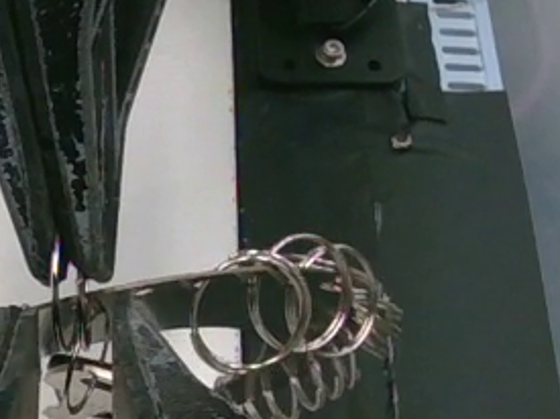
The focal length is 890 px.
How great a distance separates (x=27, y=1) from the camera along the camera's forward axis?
3.89 inches

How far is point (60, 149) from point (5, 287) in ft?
0.827

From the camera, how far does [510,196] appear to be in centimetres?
42.3

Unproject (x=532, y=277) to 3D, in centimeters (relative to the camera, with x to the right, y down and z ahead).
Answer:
(10.4, 2.9, 40.8)

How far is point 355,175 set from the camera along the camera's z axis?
0.411 m

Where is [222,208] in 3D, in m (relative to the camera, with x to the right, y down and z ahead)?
(-0.026, 0.000, 0.391)

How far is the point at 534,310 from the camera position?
0.402 m

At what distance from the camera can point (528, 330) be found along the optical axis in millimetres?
397

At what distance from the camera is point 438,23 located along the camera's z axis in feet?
1.500

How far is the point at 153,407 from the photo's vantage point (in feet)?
0.316

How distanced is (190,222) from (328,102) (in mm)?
91

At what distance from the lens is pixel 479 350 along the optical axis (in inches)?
15.27

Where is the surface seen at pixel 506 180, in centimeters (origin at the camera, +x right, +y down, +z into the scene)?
(9.7, -1.3, 42.6)

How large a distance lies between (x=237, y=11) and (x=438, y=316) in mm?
171

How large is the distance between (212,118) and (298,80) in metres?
0.044

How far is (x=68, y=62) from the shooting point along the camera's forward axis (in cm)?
10.5
